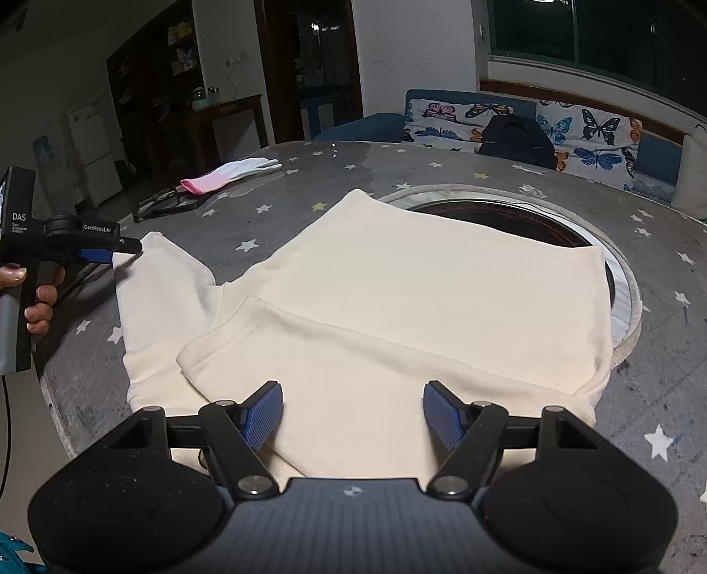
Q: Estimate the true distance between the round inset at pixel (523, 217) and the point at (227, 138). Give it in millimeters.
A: 3036mm
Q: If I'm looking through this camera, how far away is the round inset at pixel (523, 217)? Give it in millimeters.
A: 342mm
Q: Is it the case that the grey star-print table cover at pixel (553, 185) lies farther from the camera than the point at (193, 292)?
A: yes
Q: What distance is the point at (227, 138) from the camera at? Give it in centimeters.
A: 271.9cm
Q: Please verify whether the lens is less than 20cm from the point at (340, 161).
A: no
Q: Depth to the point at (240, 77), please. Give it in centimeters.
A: 229.7cm
